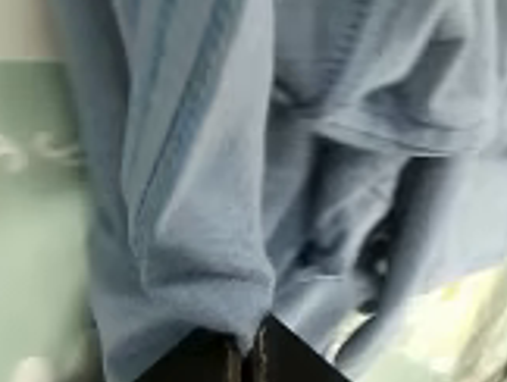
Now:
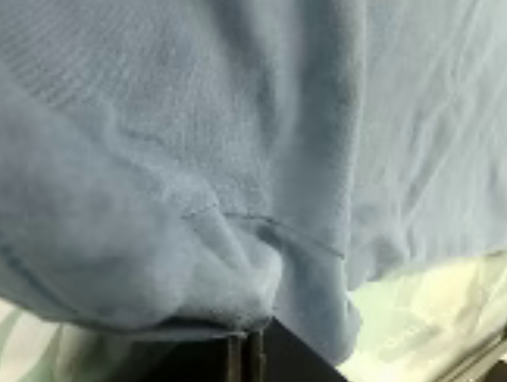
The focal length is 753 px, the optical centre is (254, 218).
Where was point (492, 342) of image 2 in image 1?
out of view
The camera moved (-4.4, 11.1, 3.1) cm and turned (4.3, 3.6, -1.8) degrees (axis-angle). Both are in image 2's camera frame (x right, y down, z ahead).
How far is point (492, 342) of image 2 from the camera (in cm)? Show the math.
Same point in image 1: out of view, so can't triangulate
Estimated depth ~ 72.1 cm
